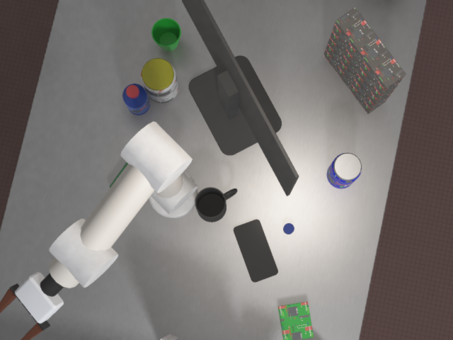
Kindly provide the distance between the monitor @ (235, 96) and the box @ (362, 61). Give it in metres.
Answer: 0.30 metres
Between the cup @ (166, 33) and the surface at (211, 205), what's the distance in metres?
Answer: 0.46 metres
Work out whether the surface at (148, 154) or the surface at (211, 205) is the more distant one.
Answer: The surface at (211, 205)
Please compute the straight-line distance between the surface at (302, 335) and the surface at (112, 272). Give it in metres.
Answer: 0.49 metres
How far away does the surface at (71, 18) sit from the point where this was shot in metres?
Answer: 2.41 metres
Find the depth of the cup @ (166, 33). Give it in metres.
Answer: 2.40 metres
